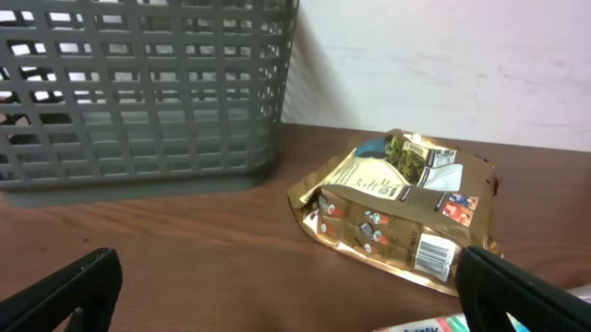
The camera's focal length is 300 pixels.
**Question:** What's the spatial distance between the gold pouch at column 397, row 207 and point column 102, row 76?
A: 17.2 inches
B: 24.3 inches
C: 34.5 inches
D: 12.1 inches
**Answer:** D

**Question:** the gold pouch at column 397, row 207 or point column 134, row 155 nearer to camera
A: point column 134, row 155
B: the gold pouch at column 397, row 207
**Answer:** B

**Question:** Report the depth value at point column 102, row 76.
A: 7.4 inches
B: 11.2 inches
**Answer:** B

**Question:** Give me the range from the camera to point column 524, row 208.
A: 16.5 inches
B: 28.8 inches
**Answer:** A

